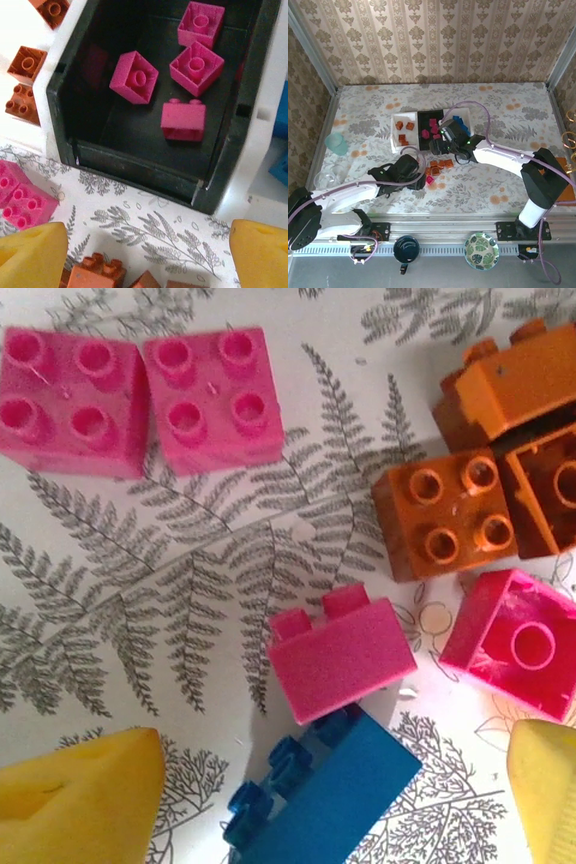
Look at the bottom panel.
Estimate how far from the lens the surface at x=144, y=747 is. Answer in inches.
3.5 in.
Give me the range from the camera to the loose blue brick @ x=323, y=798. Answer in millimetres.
106 mm.
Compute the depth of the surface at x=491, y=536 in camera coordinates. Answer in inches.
4.8 in.
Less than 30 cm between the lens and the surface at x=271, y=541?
Yes.
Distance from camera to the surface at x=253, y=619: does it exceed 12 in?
No.
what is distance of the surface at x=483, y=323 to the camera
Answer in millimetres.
149 mm.
